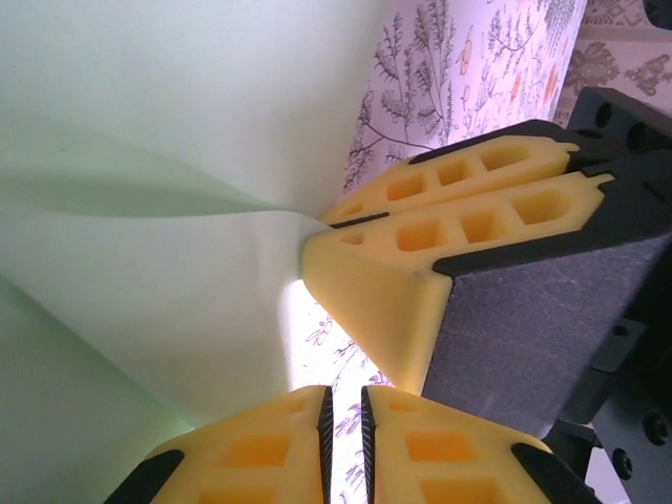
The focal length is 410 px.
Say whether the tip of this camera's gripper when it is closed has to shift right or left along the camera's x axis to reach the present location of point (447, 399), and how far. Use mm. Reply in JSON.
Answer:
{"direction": "right", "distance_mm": 22}

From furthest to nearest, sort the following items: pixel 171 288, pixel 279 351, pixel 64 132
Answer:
1. pixel 279 351
2. pixel 171 288
3. pixel 64 132

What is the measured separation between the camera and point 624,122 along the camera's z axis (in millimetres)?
101

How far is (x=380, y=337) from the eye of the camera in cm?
8.7

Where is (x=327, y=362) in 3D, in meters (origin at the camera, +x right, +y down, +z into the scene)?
(-0.004, 0.038, 0.143)

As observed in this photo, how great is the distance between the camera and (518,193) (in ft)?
0.277

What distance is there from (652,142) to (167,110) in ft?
0.335

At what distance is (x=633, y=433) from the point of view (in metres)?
0.092

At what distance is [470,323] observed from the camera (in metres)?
0.076

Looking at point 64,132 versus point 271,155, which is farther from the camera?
point 271,155

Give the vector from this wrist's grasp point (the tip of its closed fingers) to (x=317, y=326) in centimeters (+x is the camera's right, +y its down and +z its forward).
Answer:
(-0.9, -1.1, 3.5)

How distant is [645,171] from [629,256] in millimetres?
22

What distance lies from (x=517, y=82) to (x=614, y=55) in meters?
0.352

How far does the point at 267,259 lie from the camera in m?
0.094

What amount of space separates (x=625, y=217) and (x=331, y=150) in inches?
2.59

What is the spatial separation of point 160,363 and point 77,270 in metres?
0.026

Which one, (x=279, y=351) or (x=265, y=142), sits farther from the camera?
(x=279, y=351)

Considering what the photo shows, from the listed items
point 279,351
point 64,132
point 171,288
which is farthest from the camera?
point 279,351

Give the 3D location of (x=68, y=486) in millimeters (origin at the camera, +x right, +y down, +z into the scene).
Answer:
(-45, 39, 67)

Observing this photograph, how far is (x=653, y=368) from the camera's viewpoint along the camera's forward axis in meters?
0.089

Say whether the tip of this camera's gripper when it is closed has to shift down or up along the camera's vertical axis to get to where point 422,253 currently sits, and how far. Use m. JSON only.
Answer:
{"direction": "up", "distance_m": 0.034}

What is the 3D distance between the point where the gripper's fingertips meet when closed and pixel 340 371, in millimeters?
63

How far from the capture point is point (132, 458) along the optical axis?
0.255 ft

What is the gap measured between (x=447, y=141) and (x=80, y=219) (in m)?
0.161

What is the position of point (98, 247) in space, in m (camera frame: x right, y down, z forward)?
(-0.035, -0.001, 0.059)

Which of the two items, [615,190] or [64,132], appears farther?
[615,190]

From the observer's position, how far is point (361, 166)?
122mm
